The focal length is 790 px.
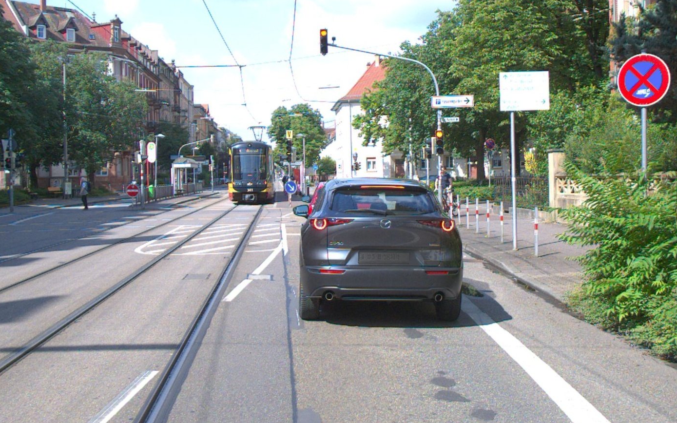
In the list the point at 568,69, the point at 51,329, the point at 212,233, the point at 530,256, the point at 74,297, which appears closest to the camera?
the point at 51,329

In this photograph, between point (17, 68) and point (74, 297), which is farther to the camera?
point (17, 68)

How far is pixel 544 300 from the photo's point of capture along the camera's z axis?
10.6 m

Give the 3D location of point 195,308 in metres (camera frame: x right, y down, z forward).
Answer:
(-1.70, 1.09, 9.40)

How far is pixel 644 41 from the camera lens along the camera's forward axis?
13.6 metres

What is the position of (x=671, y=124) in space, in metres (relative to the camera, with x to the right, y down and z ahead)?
(6.62, -1.64, 15.50)

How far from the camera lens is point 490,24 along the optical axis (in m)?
34.7

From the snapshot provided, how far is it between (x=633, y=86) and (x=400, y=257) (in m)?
3.68

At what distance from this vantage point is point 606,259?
28.5ft

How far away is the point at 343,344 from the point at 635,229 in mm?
3415

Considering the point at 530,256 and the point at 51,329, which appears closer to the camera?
the point at 51,329

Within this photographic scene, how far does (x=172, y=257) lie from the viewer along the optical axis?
1548 centimetres

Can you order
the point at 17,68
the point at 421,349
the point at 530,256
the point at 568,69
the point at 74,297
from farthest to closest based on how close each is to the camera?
the point at 17,68, the point at 568,69, the point at 530,256, the point at 74,297, the point at 421,349

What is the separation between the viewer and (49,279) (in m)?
12.3

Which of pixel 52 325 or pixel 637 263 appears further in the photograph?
pixel 52 325

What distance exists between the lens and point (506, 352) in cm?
726

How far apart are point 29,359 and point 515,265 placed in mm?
9309

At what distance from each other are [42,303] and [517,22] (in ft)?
88.6

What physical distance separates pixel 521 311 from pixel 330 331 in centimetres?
278

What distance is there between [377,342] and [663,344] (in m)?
2.66

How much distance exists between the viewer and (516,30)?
33377 mm

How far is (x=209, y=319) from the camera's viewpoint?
8.56 m

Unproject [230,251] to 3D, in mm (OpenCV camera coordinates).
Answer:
(-2267, 787, 16603)
